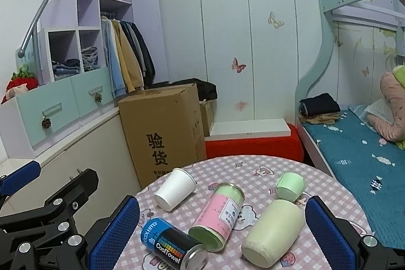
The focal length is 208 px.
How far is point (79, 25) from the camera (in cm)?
104.2
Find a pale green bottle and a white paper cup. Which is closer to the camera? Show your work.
Pale green bottle: at (272, 234), depth ≈ 28.4 cm
White paper cup: at (173, 189), depth ≈ 44.9 cm
Comparison: 28.4 < 44.9
Closer: pale green bottle
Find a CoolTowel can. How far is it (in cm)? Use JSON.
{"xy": [173, 245], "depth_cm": 28.6}
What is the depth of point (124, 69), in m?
1.220
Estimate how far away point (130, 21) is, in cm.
146.5
